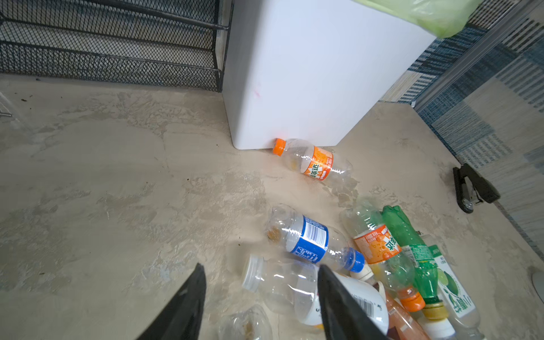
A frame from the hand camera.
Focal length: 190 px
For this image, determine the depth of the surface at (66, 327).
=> roughly 203 mm
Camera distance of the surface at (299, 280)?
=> roughly 253 mm
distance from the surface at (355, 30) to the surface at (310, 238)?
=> roughly 260 mm
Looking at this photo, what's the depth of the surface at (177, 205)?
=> roughly 299 mm
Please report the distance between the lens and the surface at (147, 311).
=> roughly 227 mm
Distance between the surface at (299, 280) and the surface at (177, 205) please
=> roughly 205 mm
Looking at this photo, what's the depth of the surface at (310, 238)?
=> roughly 271 mm
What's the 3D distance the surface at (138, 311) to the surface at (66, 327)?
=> roughly 67 mm
